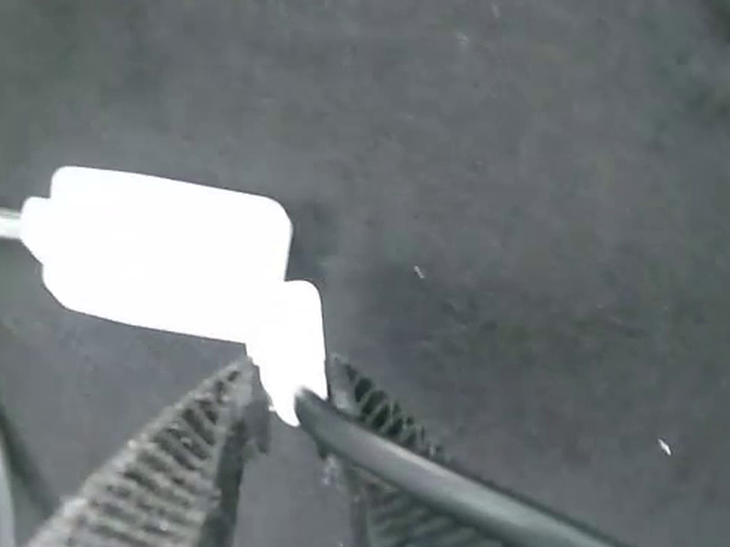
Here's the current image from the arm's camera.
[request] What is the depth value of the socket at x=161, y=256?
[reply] 0.134m
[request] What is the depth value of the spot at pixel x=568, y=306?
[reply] 0.171m
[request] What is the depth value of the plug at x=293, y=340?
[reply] 0.125m
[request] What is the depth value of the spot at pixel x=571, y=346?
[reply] 0.172m
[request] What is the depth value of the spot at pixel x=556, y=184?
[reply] 0.168m
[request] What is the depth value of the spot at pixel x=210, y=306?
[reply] 0.136m
